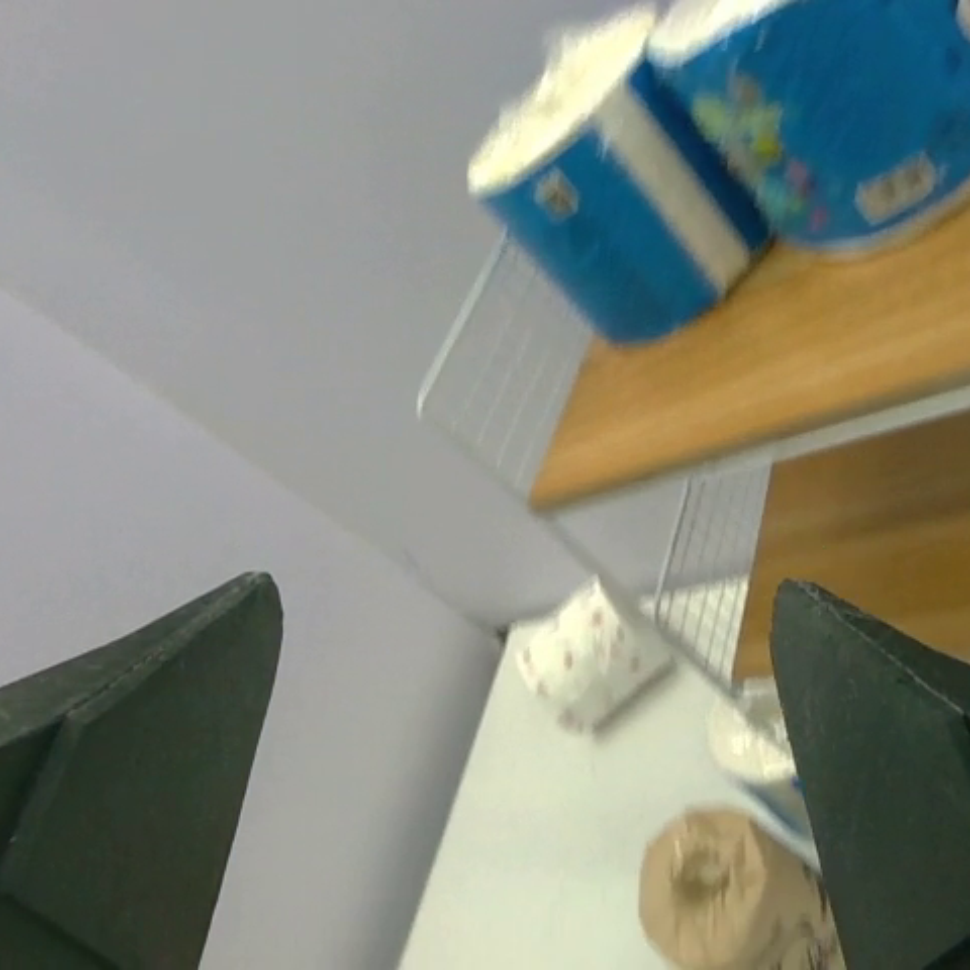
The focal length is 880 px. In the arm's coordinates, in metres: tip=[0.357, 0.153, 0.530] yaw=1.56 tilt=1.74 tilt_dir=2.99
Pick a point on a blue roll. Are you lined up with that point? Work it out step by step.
Blue roll: pixel (603, 182)
Spot straight below the gripper: (847, 852)
Gap right in the image ≈ 0.012 m (measured parallel to the ground, though from here the point appears left of the landing spot)
Gap up in the image ≈ 0.248 m
Image right, in the arm's axes = (cos(yaw), sin(yaw)) = (cos(1.56), sin(1.56)) = (0.011, 1.000)
Image up, in the arm's axes = (-sin(yaw), cos(yaw)) = (-1.000, 0.011)
Move = gap right · image right + gap up · image up = 0.012 · (0.011, 1.000) + 0.248 · (-1.000, 0.011) = (-0.248, 0.015) m
New position = tip + move = (0.357, 0.153) + (-0.248, 0.015) = (0.109, 0.168) m
Distance to move = √((-0.248)² + 0.015²) = 0.248 m
Lined up (within 0.02 m)? 0.248 ≥ 0.02, so no
